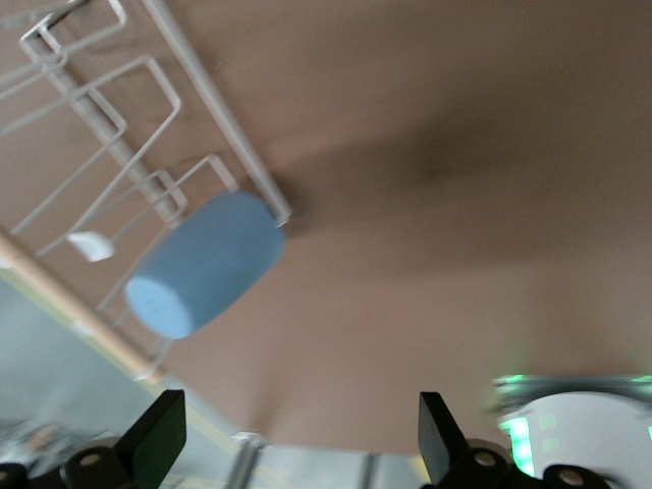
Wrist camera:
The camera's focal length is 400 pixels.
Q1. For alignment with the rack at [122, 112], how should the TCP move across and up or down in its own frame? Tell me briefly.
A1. Shift 17.1 cm left and 16.6 cm up.

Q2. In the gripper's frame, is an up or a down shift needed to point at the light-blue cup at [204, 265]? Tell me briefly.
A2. It's up.

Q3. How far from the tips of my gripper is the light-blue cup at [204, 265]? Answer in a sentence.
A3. The gap from the gripper tips to the light-blue cup at [204, 265] is around 14.4 cm.

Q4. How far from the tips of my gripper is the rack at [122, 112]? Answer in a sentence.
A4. The gap from the gripper tips to the rack at [122, 112] is around 30.8 cm.

